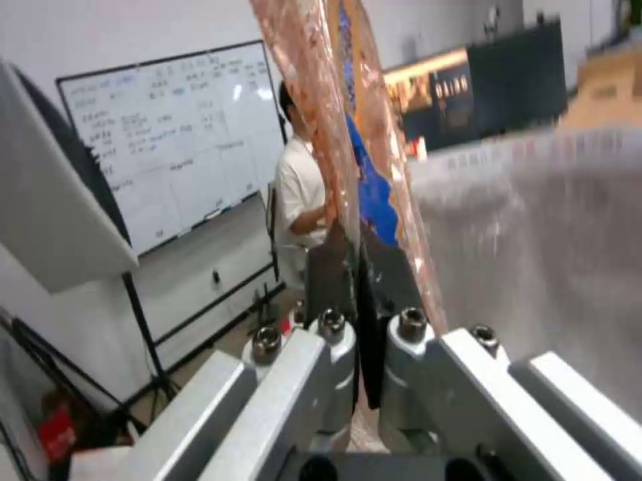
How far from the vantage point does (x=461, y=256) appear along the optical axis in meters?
0.391

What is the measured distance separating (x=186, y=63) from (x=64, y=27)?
769mm

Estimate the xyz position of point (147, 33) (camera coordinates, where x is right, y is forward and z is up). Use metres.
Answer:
(-1.342, 2.478, 1.201)

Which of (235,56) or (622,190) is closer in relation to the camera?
(622,190)

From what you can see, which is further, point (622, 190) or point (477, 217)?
point (477, 217)

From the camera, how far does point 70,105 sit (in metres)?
2.061

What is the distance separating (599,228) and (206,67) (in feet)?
9.370

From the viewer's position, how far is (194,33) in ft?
8.881

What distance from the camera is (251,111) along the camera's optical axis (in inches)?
117.33

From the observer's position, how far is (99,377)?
7.866 ft

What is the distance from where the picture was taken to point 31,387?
6.785ft

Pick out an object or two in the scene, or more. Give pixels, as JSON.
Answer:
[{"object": "tray", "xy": [340, 133]}]

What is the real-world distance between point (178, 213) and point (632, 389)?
2694mm

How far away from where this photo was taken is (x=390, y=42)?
4.007m

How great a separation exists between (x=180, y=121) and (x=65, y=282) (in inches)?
54.02

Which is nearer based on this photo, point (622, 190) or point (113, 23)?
point (622, 190)

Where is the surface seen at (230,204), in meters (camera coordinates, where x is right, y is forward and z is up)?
(-0.802, 2.865, 0.245)

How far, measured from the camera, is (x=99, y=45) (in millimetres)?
2281
